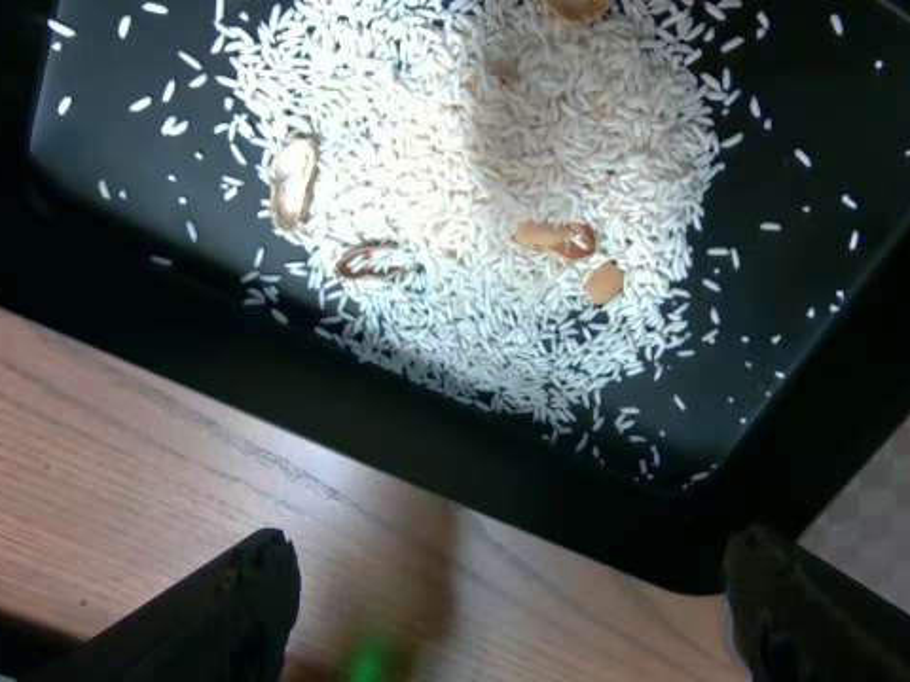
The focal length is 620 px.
Homework: given the wrist camera view, must the robot's hand move up or down to point directly at the black tray located at <2, 230>?
It has to go up to point at the black tray located at <2, 230>.
Please report the left/right offset of the black tray located at <2, 230> from the gripper.
Around 14.6 centimetres left.
how far in front of the tool tip is the black tray located at <2, 230>, along the approach
Approx. 10.2 centimetres.
